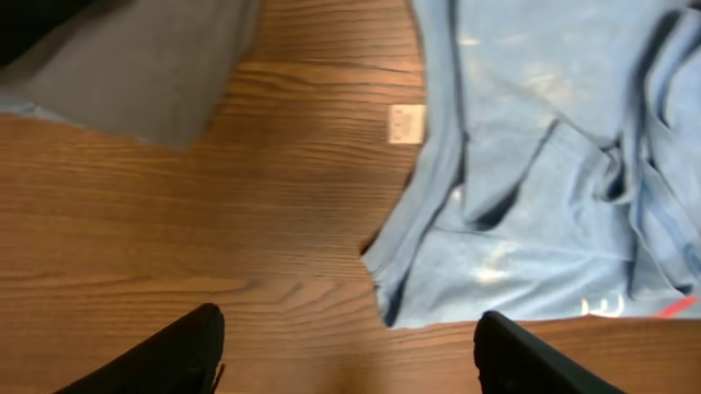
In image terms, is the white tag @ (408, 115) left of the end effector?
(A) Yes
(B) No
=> (B) No
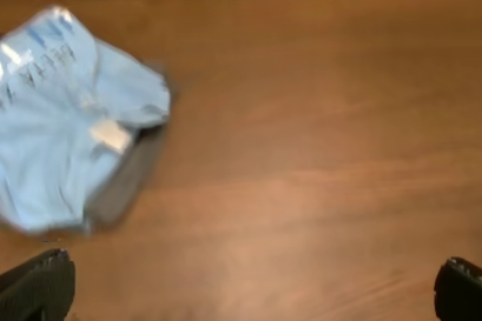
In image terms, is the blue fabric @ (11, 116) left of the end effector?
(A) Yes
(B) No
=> (A) Yes
